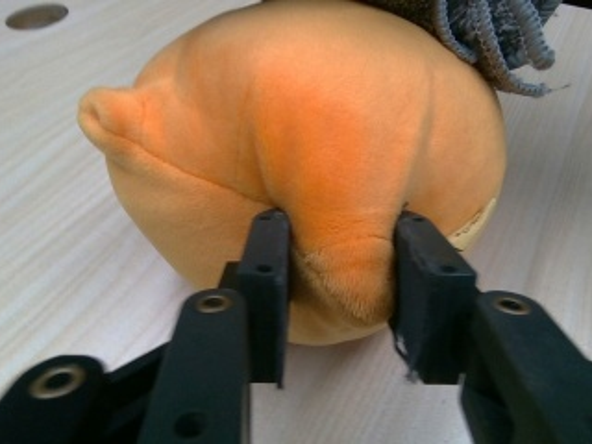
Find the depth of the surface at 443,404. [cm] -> 14.1 centimeters
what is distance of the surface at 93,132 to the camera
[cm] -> 10.3 centimeters
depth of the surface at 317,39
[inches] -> 3.5 inches
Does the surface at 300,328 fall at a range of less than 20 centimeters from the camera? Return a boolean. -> True
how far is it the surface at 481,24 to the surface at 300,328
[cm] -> 9.7 centimeters
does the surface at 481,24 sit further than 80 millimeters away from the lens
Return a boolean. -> True
